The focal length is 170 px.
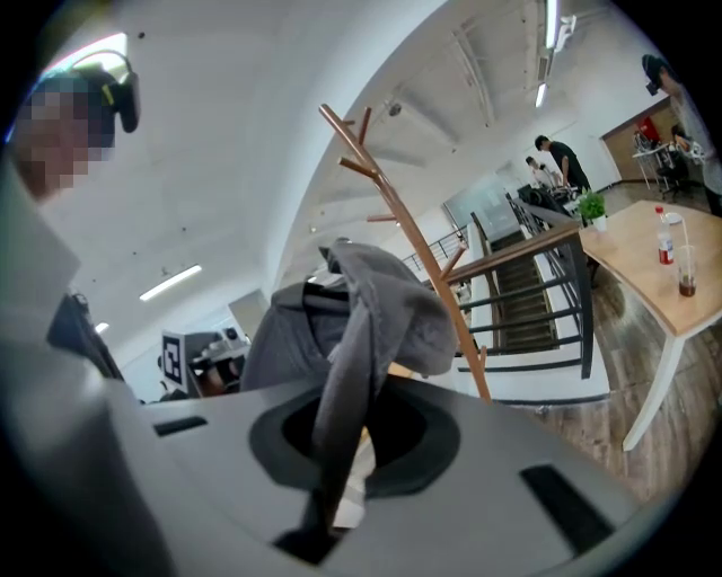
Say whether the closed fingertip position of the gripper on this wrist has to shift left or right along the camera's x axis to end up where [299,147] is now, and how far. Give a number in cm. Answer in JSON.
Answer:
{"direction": "left", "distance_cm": 55.2}

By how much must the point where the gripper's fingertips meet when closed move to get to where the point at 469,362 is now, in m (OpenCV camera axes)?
(0.282, 0.135, 0.265)

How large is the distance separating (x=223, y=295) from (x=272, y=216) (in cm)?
254.5

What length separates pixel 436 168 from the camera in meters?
4.77

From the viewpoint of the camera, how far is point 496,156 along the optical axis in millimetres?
3791

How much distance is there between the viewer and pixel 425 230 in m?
6.61

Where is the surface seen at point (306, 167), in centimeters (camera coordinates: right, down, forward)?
(-48.0, -105.1, 125.2)

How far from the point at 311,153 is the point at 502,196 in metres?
6.96

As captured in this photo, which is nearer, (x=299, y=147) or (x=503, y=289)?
(x=299, y=147)

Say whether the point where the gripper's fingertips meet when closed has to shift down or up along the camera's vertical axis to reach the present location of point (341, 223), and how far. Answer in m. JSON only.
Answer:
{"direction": "up", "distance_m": 2.272}

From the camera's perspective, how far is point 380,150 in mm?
3336

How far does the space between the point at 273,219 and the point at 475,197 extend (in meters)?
7.04

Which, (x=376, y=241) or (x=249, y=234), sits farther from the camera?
(x=376, y=241)

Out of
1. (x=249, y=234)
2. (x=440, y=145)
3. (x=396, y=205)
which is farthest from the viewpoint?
(x=440, y=145)

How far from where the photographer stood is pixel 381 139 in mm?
2938

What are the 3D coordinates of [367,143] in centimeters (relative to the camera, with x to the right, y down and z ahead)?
(11.3, -304.6, 293.5)

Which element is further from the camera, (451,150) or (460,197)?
(460,197)

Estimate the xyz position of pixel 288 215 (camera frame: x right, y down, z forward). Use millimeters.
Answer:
(-862, -856, 1817)

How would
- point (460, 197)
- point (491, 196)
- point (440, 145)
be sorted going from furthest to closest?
point (460, 197) > point (491, 196) > point (440, 145)

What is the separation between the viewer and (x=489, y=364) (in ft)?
3.38

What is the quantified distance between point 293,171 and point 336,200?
122.88 inches

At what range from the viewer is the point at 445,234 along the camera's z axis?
6.36m

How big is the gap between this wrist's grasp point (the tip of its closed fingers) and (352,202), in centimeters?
532.0

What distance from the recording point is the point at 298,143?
121.5 cm

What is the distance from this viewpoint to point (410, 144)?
3462 mm

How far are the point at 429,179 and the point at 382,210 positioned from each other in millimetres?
2051

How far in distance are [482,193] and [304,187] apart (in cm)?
694.8
